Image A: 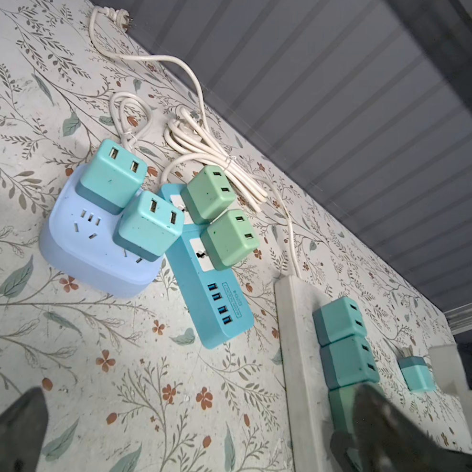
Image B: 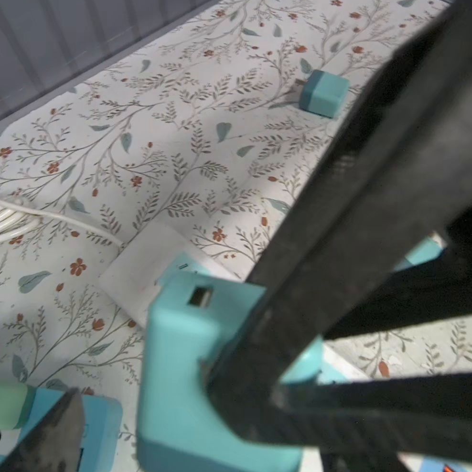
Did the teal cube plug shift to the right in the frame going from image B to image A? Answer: no
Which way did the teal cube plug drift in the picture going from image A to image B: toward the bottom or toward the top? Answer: toward the top
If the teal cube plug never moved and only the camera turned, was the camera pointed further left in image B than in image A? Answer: yes
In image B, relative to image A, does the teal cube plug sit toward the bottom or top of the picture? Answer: top
